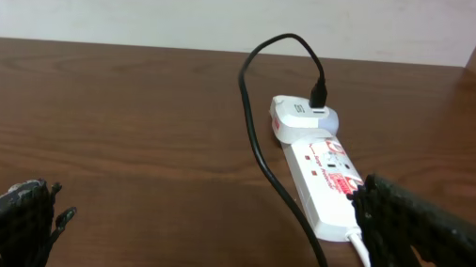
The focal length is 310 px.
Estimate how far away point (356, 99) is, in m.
0.501
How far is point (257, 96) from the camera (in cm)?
48.2
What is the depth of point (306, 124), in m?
0.341
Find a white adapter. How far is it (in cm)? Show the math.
Position in the image: (326, 177)
Edge pixels: (295, 97), (350, 240)
Apparent size = sqrt((350 - 295)**2 + (240 - 97)**2) = 153 px
Real size ~ 15.9 cm
Distance from the camera = focal length * real size / apparent size = 310 * 15.9 / 153 = 32.2 cm
